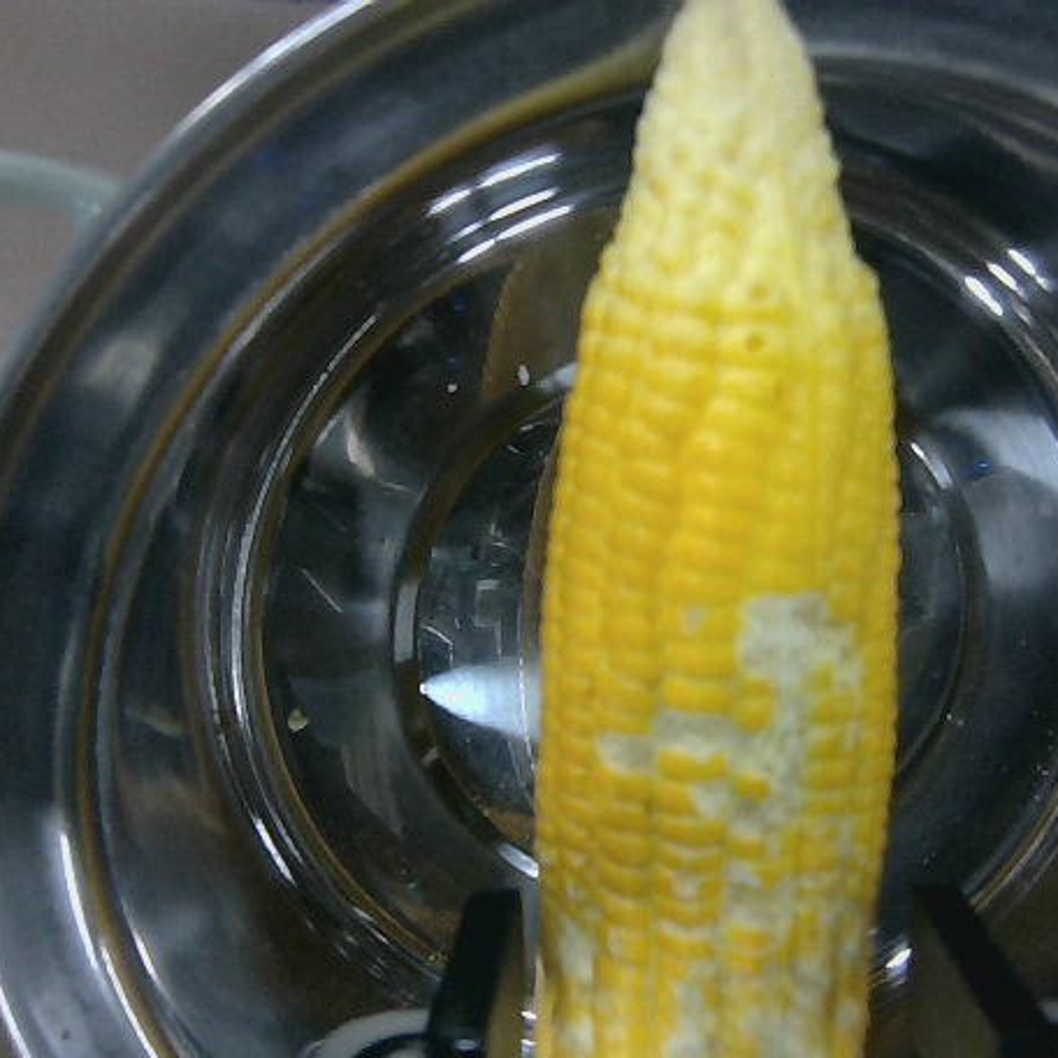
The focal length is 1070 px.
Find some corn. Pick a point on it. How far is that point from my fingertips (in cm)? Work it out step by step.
Where the fingertips would meet: pixel (711, 945), depth ≈ 16.0 cm
Corn: pixel (718, 748), depth ≈ 13.6 cm
Ahead = object depth - fingertip depth = 13.6 - 16.0 = -2.4 cm
Right of the fingertips ≈ -0.1 cm
Down from the fingertips ≈ -3.4 cm
Straight-line distance = √(ahead² + right² + down²) = √((-2.4)² + (-0.1)² + (-3.4)²) = 4.2 cm
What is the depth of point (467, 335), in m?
0.214
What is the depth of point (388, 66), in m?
0.134
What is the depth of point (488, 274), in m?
0.207
